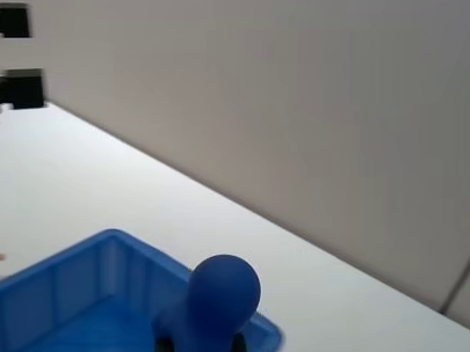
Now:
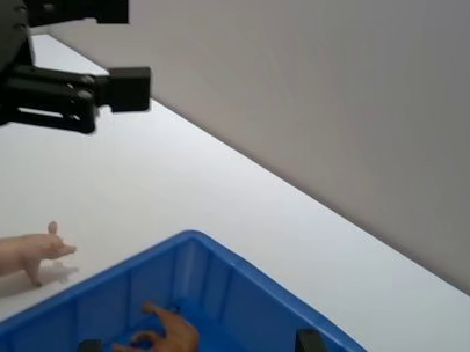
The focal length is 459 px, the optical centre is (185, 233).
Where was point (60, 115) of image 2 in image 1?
out of view
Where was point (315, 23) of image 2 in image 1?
[220, 40]
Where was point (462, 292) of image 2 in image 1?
[365, 273]
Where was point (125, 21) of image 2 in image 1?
[27, 35]
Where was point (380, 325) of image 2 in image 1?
[292, 306]
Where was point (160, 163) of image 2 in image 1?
[88, 175]
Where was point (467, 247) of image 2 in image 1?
[366, 232]
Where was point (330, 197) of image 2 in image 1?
[248, 197]
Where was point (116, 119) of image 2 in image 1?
[44, 136]
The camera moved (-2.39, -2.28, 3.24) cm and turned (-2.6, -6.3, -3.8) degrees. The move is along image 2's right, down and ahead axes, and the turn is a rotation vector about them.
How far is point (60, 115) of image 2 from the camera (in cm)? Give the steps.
Same point in image 1: out of view, so can't triangulate
Estimated depth ≈ 19.1 cm
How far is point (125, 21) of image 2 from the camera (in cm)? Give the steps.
Same point in image 1: (27, 35)
Lens distortion: small
Corrected for the turn = (27, 35) rotated by (2.6, 6.3, 3.8) degrees = (93, 8)
Parallax in x = 93 - 125 = -32 px
Pixels from centre = 93 - 185 = -92 px
Depth = (focal length · move right - pixels from centre · move ahead) / parallax = (459 · (-2.39) - (-92) · 3.24) / (-32) = (-1097.01 - (-298.08)) / (-32) = -798.93 / (-32) = 25.0 cm
